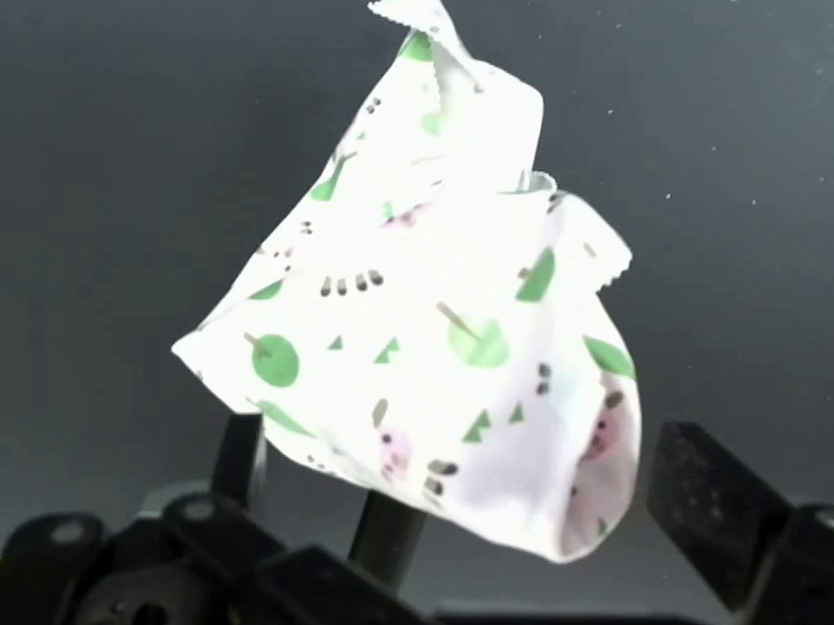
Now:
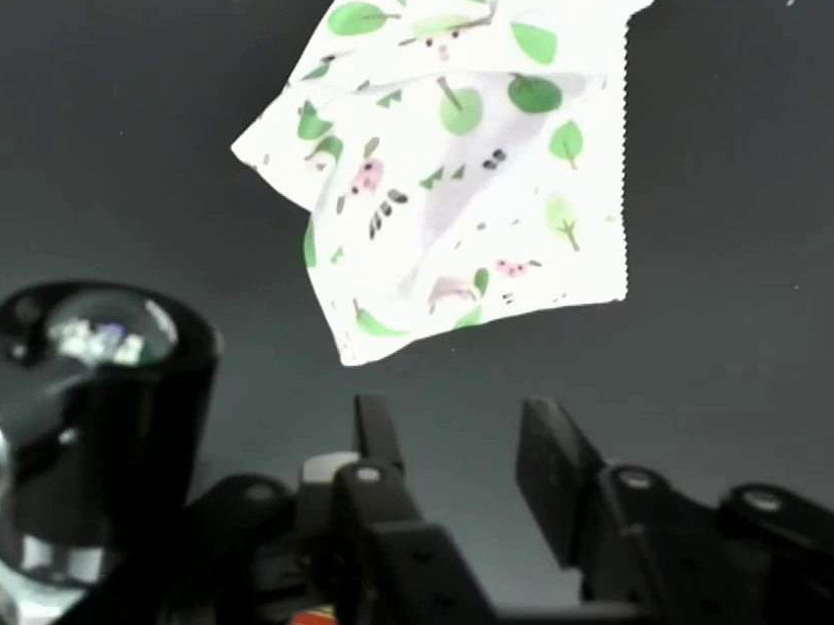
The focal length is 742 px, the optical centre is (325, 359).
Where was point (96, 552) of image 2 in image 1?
moved
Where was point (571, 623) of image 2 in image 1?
on the gripper
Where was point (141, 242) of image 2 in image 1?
hidden
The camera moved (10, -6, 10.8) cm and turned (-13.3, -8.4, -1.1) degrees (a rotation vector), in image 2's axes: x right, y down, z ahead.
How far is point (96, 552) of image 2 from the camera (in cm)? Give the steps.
Match in image 1: it moved, so can't triangulate
Depth by eye ~ 12.3 cm
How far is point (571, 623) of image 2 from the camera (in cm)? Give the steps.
Match in image 1: it moves with the camera, so can't triangulate
Depth by eye ~ 9.5 cm
